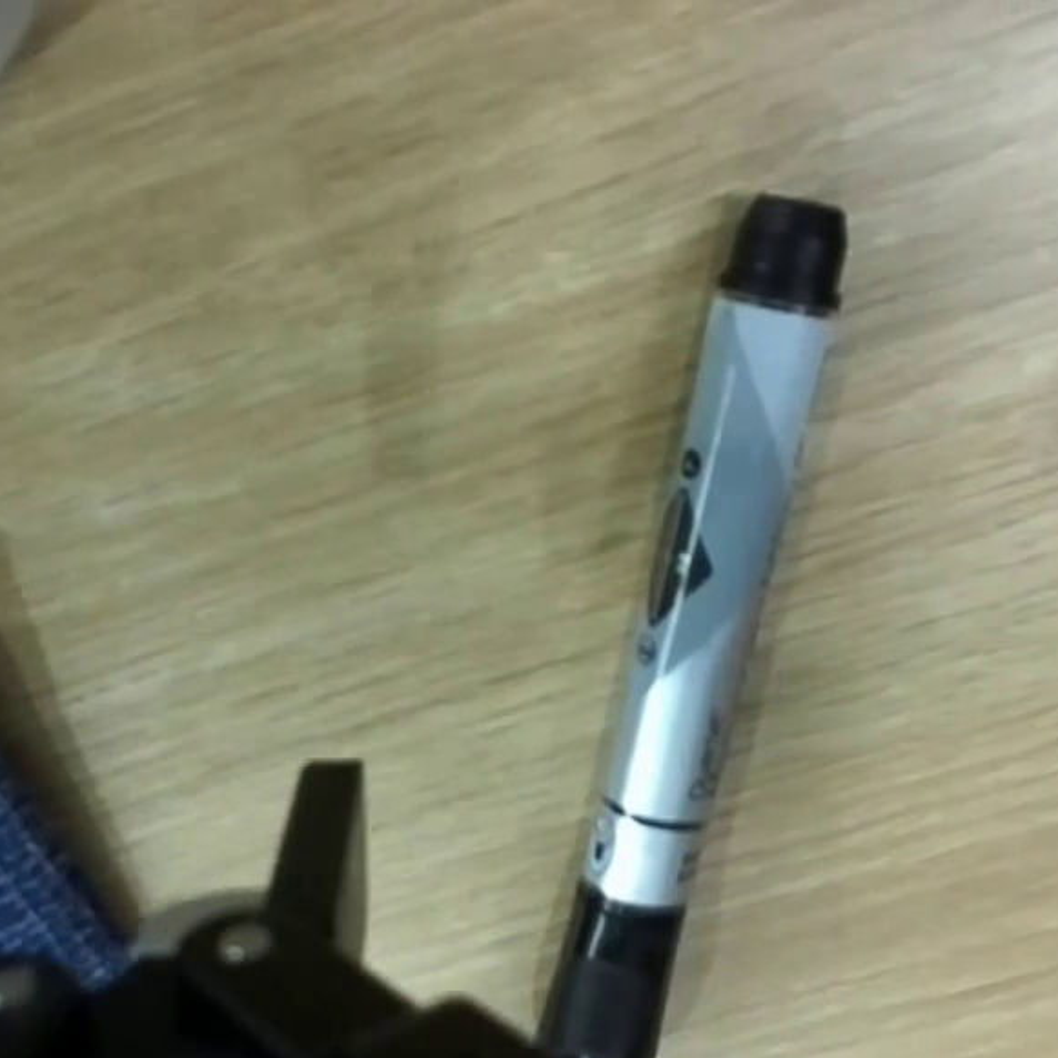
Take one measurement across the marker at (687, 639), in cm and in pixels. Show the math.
Real size ~ 1.5 cm
Edge pixels: (635, 626), (747, 654)
Size in pixels = sqrt((747 - 635)**2 + (654 - 626)**2) = 115 px
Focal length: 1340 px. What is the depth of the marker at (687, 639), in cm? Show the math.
Depth = focal length * real size / size in pixels = 1340 * 1.5 / 115 = 17.5 cm
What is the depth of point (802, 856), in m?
0.209
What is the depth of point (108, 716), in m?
0.201
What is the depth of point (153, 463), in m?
0.187
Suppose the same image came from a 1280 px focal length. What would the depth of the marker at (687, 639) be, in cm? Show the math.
Depth = focal length * real size / size in pixels = 1280 * 1.5 / 115 = 16.7 cm
